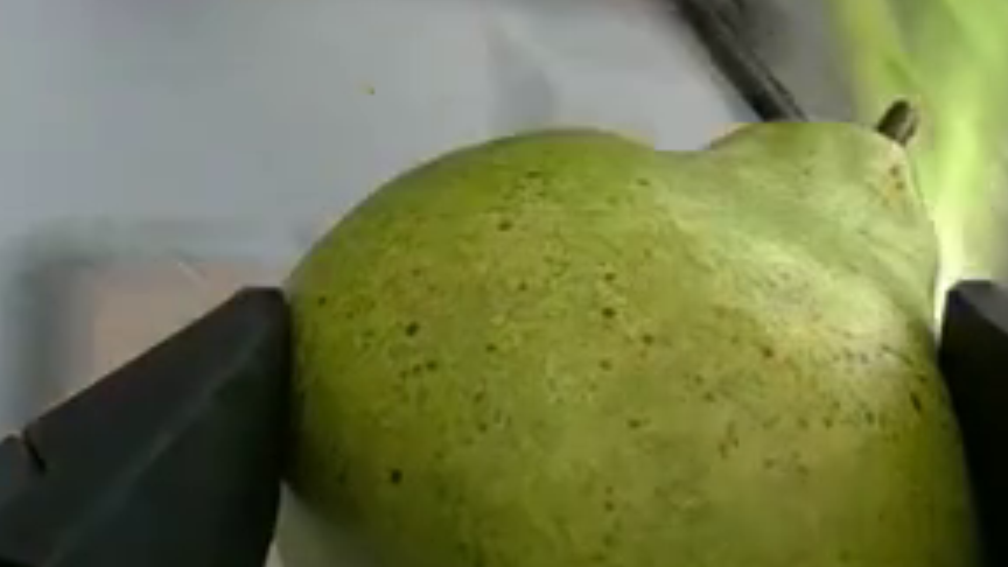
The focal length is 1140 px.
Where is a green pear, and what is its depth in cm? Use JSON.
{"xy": [631, 460], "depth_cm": 8.5}
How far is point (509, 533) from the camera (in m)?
0.085
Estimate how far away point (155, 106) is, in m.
0.510
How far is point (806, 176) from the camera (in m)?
0.106
